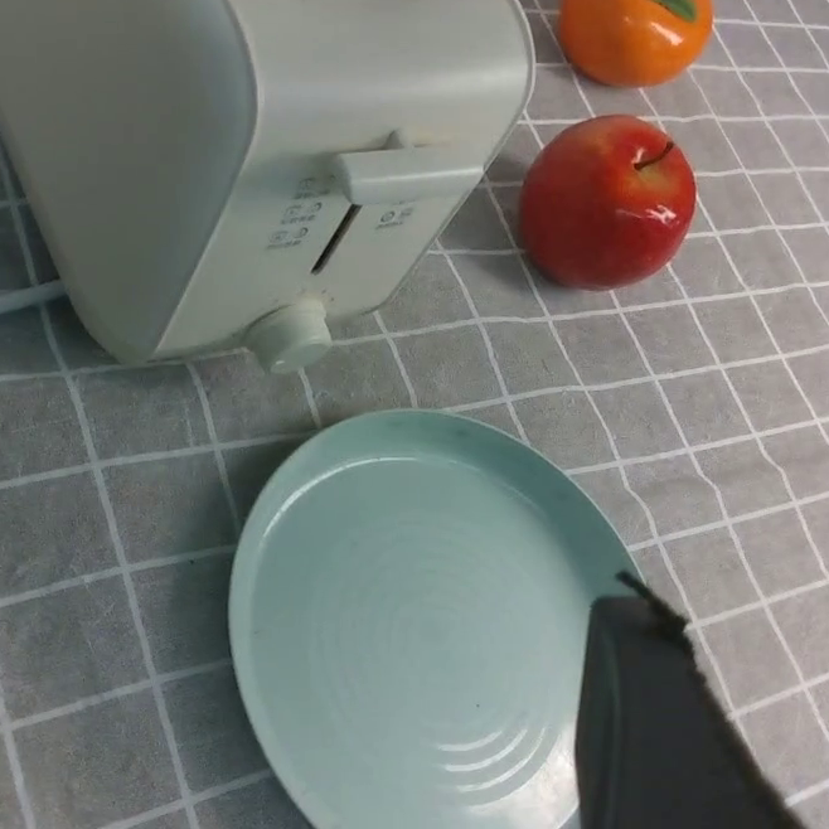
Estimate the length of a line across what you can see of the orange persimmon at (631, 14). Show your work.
Physical span ≈ 8.3 cm
Edges: (562, 5), (711, 25)
Apparent span = √((711 - 562)² + (25 - 5)²) = 150 px
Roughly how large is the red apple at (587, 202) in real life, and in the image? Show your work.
Physical span ≈ 7.9 cm
Edges: (519, 202), (694, 202)
Apparent span = 694 - 519 = 175 px
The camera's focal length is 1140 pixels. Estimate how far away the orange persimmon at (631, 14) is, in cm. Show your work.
Distance = focal length × physical span / apparent span = 1140 × 8.3 / 150 = 63.1 cm
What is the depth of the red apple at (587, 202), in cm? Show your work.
Distance = focal length × physical span / apparent span = 1140 × 7.9 / 175 = 51.5 cm
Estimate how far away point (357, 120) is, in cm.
33.1
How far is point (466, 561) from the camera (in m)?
0.46
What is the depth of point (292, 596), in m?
0.41
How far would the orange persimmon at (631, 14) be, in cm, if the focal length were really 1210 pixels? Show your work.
Distance = focal length × physical span / apparent span = 1210 × 8.3 / 150 = 67.0 cm
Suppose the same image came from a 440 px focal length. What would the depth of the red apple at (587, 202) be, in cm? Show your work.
Distance = focal length × physical span / apparent span = 440 × 7.9 / 175 = 19.9 cm
